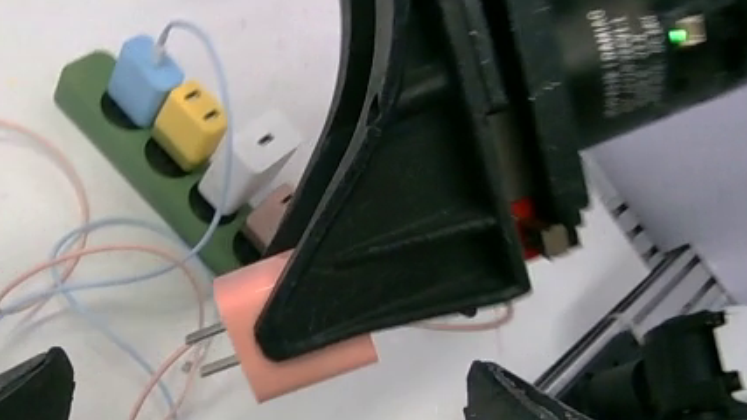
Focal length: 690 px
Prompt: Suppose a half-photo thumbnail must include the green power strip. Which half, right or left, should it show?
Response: Left.

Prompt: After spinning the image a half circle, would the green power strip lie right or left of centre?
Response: Right.

